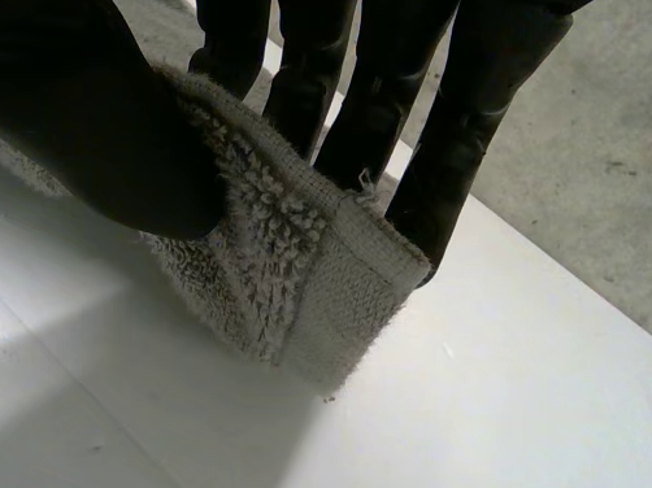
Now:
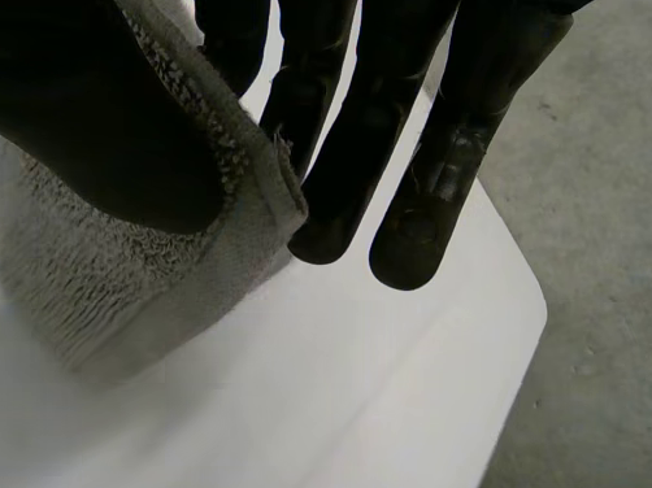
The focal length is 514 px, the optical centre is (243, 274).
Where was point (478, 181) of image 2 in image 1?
[563, 269]
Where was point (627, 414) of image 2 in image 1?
out of view
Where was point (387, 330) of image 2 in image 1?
out of view
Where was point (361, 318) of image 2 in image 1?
out of view
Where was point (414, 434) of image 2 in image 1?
out of view
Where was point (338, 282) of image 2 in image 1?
[544, 474]
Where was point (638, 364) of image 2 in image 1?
out of view
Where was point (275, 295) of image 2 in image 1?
out of view
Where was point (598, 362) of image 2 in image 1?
out of view
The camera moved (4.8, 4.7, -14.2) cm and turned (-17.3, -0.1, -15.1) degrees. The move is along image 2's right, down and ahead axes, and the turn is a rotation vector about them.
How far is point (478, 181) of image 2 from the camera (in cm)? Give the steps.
Same point in image 1: (563, 269)
Lens distortion: small
Corrected for the turn = (563, 269) rotated by (17.3, 0.1, 15.1) degrees = (583, 199)
Shift in x = 583 - 478 = 105 px
Pixels from centre = 583 - 243 = 340 px
Depth = (focal length · move right - pixels from centre · move ahead) / shift = (514 · 4.8 - 340 · (-14.2)) / 105 = (2467.2 - (-4828)) / 105 = 7295.2 / 105 = 69.5 cm
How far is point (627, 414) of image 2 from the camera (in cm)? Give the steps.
Same point in image 1: out of view, so can't triangulate
Depth by eye ≈ 68.8 cm
